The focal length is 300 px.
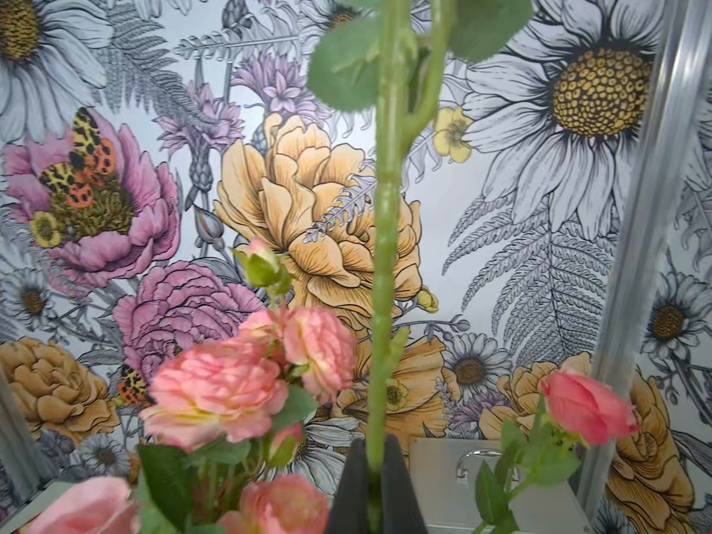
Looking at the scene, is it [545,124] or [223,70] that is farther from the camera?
[223,70]

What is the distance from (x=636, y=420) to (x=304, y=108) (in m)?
0.652

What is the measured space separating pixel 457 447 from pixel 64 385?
2.676ft

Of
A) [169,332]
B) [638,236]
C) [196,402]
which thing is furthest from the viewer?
[169,332]

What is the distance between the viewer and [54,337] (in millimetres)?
625

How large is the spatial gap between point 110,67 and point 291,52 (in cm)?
27.3

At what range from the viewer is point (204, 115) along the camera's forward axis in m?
0.469

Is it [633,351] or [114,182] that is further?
[114,182]

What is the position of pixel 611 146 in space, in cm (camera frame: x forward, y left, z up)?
(38.9, -34.6, 15.1)

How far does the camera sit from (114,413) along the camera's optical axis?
66.3cm

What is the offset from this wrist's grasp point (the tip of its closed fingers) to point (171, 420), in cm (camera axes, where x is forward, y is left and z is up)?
(7.0, 10.5, -2.3)

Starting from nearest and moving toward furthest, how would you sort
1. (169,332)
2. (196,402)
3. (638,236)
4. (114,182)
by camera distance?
1. (196,402)
2. (638,236)
3. (114,182)
4. (169,332)

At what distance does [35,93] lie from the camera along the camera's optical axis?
49.3 cm

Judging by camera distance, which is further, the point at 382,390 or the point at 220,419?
the point at 220,419

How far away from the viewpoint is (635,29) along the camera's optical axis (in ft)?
1.159

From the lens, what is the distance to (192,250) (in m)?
0.532

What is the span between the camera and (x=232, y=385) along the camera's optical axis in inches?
6.62

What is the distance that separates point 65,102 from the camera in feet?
1.611

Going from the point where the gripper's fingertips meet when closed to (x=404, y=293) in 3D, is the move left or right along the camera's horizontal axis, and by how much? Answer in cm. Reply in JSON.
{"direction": "right", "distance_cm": 7.6}

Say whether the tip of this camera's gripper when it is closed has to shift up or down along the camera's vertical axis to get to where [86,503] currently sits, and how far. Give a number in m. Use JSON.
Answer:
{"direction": "down", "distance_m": 0.046}

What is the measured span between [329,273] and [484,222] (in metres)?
0.257

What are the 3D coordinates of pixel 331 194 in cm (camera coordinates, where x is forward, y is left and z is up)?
(47.0, 3.6, 10.4)

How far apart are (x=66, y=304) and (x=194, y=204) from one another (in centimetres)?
34.0

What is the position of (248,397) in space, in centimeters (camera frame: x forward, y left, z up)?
(17.2, 6.1, -7.0)

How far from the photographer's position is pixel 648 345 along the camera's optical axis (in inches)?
15.58

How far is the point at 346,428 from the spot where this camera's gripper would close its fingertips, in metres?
0.549

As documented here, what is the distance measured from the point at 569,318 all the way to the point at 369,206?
1.185 ft
